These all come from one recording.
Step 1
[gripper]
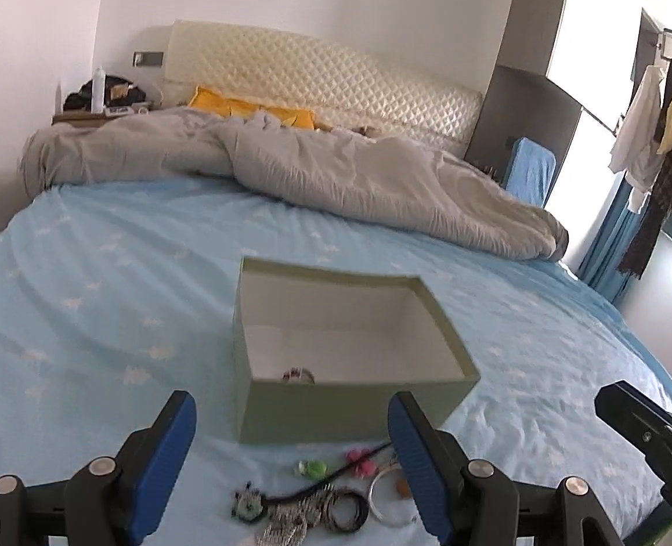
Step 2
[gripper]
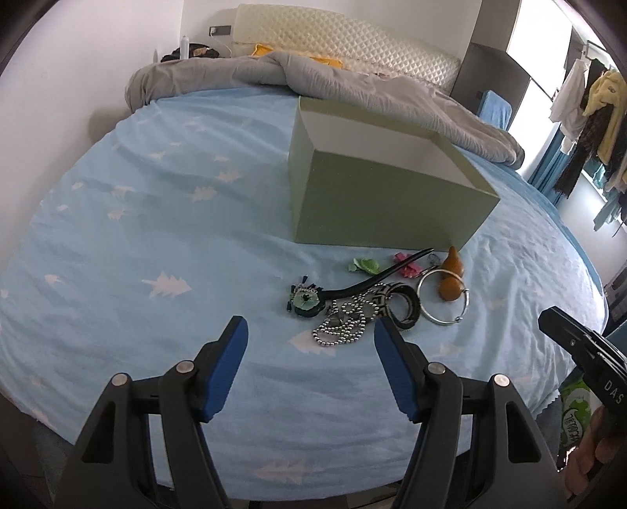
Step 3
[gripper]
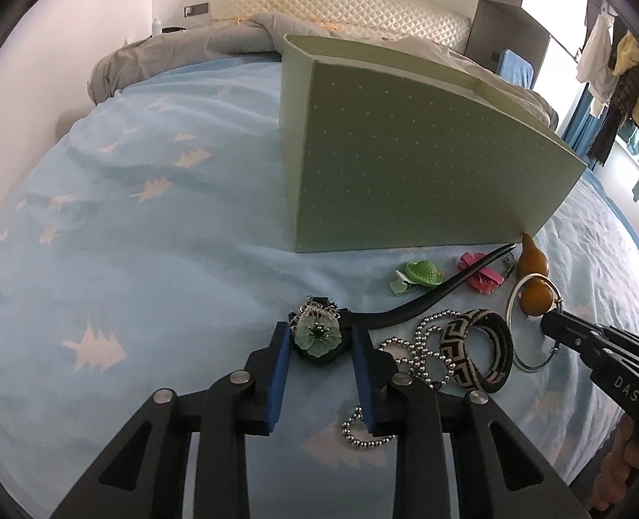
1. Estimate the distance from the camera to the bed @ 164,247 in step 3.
About 14.4 centimetres.
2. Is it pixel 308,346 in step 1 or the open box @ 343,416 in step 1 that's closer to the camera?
The open box @ 343,416 in step 1.
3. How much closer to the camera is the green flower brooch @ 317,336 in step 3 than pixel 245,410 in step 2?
2.5 centimetres.
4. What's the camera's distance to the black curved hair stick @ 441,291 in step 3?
About 13.9 centimetres.
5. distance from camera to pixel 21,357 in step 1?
About 28.8 centimetres.
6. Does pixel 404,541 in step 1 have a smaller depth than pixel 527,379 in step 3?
No.
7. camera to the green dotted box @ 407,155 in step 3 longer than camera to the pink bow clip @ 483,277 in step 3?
No.
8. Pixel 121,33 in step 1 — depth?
About 131.6 centimetres.
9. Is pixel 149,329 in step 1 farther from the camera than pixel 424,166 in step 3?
Yes.
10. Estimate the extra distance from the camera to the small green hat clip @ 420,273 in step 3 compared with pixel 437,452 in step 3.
About 10.0 centimetres.
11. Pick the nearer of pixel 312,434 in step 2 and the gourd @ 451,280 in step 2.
Pixel 312,434 in step 2.
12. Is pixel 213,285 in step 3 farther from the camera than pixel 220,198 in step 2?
No.
